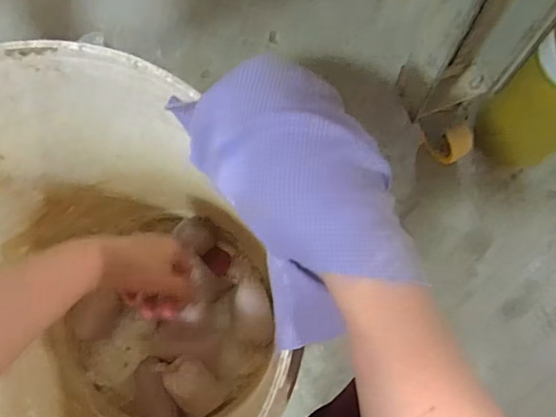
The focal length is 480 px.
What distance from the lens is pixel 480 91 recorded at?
57.4 cm

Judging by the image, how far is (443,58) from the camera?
45.8 centimetres

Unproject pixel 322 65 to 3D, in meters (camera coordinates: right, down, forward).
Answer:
(0.064, -0.194, 0.707)

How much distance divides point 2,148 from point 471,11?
38.2 centimetres

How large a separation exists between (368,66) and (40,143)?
1.508 ft

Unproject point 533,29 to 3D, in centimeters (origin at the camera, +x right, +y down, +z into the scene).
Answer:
(24.0, -16.3, 47.4)

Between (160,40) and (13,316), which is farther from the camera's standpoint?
(160,40)

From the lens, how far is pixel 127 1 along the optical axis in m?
0.738

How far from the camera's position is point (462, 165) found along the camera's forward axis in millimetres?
657

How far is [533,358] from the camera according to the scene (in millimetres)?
594

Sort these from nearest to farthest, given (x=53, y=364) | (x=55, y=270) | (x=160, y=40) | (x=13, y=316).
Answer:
(x=13, y=316) < (x=55, y=270) < (x=53, y=364) < (x=160, y=40)

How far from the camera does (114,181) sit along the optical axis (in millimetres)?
503

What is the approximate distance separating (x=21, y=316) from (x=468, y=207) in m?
0.546

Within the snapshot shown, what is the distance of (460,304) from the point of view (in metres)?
0.612

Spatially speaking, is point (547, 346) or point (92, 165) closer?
point (92, 165)

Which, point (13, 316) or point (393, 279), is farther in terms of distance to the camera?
point (13, 316)

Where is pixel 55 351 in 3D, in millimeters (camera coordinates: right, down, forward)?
(-262, 171, 543)

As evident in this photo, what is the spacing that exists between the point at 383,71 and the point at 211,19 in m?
0.256

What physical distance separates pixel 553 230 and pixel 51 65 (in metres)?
0.608

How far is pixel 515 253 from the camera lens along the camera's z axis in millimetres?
622

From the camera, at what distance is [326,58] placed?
2.324 feet

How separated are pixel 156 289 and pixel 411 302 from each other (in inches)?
10.65

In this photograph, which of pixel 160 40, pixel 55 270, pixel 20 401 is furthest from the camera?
pixel 160 40
